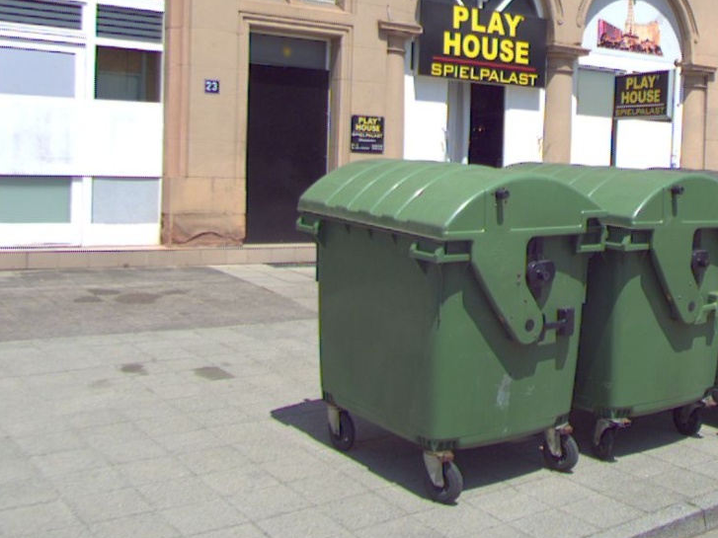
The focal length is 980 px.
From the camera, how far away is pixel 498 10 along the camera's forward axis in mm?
13093

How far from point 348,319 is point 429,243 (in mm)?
810

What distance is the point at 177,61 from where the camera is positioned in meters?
11.1

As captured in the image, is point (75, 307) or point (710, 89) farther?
point (710, 89)

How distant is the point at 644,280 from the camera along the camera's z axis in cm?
479

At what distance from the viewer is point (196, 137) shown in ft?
36.7

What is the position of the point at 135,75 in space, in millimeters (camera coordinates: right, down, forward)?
(-2524, -2135, 11421)

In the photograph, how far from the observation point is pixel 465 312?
427 centimetres

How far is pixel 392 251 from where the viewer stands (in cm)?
453

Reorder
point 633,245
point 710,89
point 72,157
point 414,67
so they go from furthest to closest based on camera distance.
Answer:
point 710,89 > point 414,67 > point 72,157 > point 633,245

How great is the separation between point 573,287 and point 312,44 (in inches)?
319

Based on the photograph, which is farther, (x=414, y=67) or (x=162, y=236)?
(x=414, y=67)

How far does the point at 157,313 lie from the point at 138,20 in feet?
13.2

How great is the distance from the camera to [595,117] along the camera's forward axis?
14344 millimetres

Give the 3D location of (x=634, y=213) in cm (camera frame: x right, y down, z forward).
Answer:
(133, -25, 463)

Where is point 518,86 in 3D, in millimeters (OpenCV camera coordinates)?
(2271, -2481, 13565)

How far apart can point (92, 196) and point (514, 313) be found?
763 cm

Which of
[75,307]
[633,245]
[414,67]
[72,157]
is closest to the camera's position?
[633,245]

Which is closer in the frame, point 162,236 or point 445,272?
point 445,272

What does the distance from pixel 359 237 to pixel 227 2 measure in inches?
282

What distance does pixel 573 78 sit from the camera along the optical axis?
1396 centimetres

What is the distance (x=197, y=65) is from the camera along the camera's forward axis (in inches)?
437

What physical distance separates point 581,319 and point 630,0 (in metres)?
11.1
